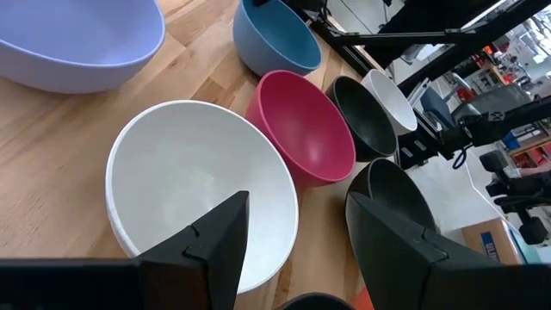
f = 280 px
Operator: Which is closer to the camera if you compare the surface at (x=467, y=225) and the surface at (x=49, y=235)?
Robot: the surface at (x=49, y=235)
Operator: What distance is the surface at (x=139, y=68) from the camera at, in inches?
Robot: 8.9 in
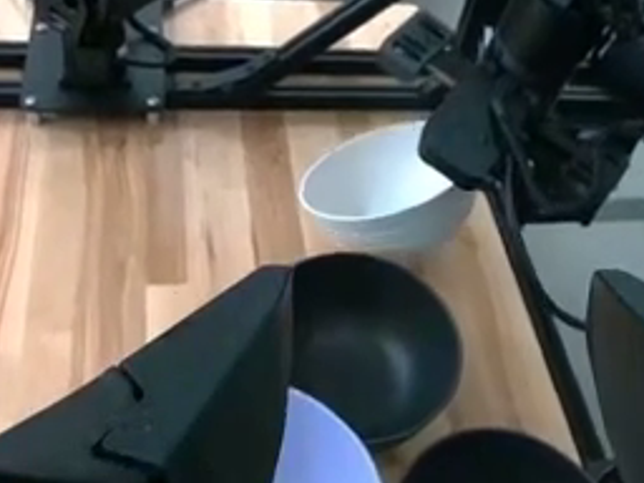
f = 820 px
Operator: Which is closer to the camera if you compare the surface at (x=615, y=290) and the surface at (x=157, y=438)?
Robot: the surface at (x=157, y=438)
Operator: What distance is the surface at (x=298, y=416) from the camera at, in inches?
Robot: 19.6 in
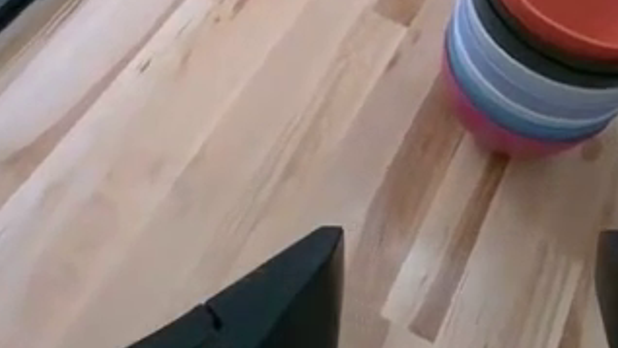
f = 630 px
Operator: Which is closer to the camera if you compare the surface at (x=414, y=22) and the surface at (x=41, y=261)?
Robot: the surface at (x=41, y=261)
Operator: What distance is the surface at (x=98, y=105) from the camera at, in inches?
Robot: 20.3 in
